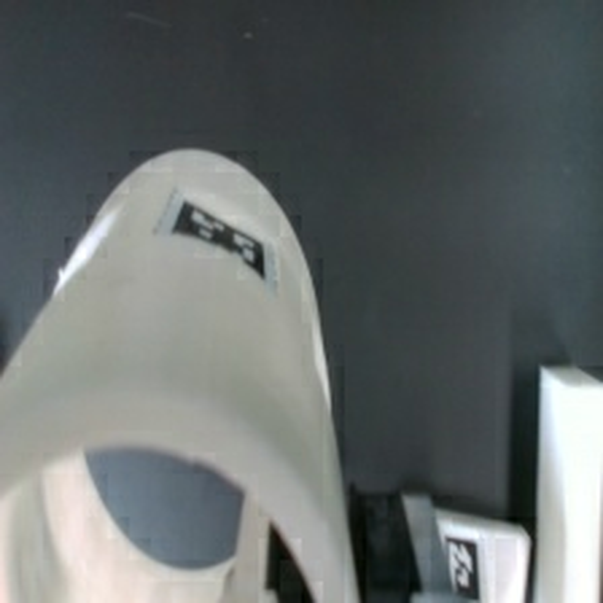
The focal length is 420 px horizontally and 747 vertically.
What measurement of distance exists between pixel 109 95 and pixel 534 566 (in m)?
0.31

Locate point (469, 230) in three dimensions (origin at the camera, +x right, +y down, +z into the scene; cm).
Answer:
(9.9, -2.3, 25.7)

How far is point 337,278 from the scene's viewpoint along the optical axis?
259 millimetres

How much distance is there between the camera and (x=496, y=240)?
0.26 m

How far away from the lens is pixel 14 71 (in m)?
0.25

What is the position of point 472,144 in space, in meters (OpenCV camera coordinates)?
(0.099, -0.051, 0.253)

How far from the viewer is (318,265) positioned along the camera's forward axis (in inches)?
10.19

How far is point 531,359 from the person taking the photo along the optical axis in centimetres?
26.3

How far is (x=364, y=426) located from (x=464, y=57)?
13.7 centimetres

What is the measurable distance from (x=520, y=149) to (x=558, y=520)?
0.12 m

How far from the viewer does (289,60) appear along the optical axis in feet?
0.82

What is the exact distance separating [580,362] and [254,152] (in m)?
0.21

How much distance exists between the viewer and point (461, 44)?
0.817 ft

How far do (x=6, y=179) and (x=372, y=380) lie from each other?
0.23 meters

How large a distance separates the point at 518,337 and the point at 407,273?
7.2cm

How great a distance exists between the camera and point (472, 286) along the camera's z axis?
0.26m

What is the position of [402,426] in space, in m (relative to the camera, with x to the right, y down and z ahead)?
(0.060, 0.046, 0.266)

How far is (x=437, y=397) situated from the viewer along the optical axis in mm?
265
